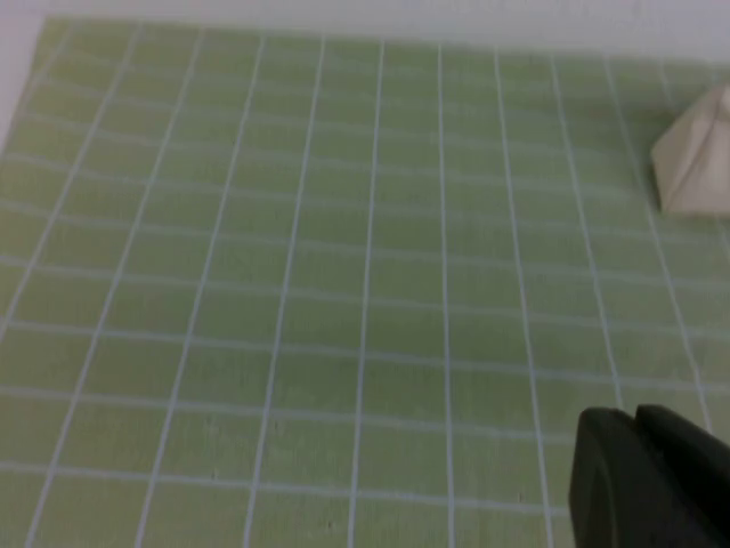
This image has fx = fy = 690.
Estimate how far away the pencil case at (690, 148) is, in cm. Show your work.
Real span ~ 7.4 cm
Endpoints: (690, 107), (690, 215)
Apparent span = 215 - 107 = 108 px
Distance from the camera = focal length * real span / apparent span = 690 * 7.4 / 108 = 47.3 cm
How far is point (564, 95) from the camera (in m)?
0.564
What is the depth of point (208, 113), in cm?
50.8
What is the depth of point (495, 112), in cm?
54.1
